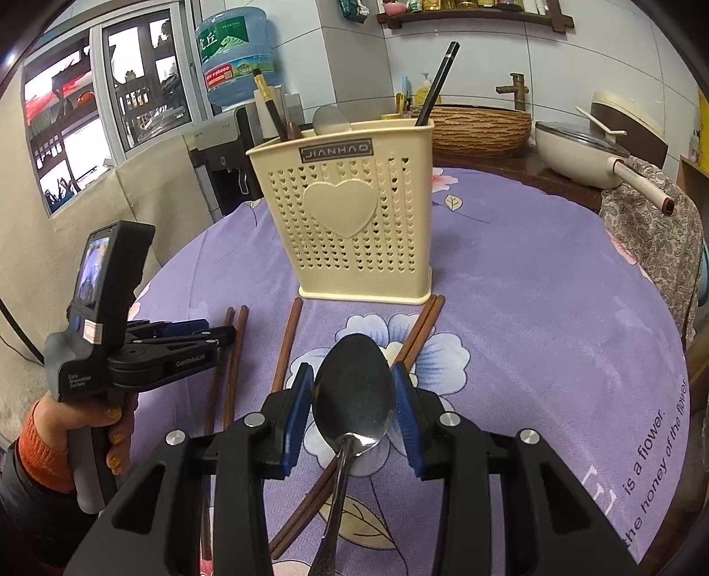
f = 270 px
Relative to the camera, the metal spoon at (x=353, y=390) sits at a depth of 114mm.
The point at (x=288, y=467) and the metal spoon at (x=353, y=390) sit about 51mm from each other.
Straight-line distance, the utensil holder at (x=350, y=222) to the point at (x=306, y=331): 103mm.
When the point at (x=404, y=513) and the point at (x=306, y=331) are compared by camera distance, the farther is the point at (x=306, y=331).
